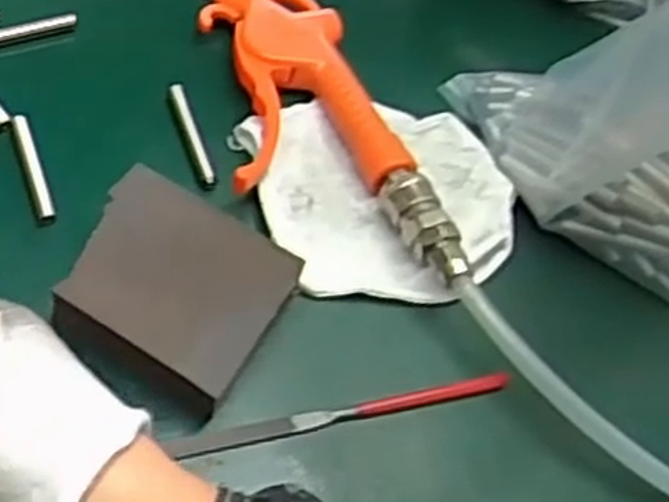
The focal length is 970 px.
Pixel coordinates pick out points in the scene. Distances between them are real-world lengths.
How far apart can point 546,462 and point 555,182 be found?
0.116 meters

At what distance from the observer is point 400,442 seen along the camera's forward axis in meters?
0.390

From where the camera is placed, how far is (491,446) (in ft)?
1.309

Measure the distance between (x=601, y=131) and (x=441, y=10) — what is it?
0.649 ft

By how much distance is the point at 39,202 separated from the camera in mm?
406

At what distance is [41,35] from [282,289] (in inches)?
7.41

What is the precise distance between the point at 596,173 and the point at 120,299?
0.665 ft

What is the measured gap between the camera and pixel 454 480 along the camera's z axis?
0.389 metres

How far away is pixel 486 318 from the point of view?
41.3 cm

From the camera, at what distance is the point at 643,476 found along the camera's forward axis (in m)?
0.403

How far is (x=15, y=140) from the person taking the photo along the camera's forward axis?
421 mm

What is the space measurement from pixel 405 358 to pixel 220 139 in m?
0.128

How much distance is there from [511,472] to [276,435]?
8.8 cm

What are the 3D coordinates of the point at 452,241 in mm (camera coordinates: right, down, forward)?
(46, -5, 420)

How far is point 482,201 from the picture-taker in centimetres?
44.5

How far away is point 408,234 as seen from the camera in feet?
1.394

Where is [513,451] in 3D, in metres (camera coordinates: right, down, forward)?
(0.064, 0.074, 0.401)

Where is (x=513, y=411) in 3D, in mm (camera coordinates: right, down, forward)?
(65, 60, 408)
